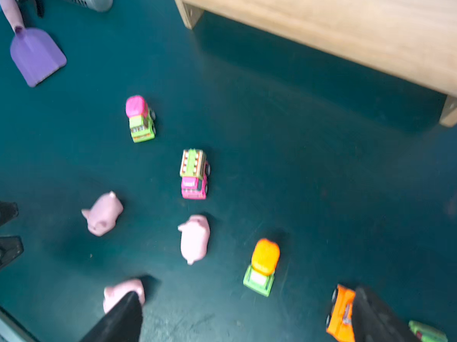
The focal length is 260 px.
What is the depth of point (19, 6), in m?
0.471
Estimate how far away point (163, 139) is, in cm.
35.7
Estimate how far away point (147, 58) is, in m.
0.408
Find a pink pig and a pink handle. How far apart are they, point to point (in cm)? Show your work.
Pink pig: at (101, 216), depth ≈ 30.4 cm
Pink handle: at (9, 5), depth ≈ 45.6 cm
Difference in the image plane ≈ 39.9 cm
Depth difference = 45.6 - 30.4 = 15.2 cm
Total distance = sqrt(difference in the image plane^2 + depth difference^2) = sqrt(39.9^2 + 15.2^2) = 42.7 cm
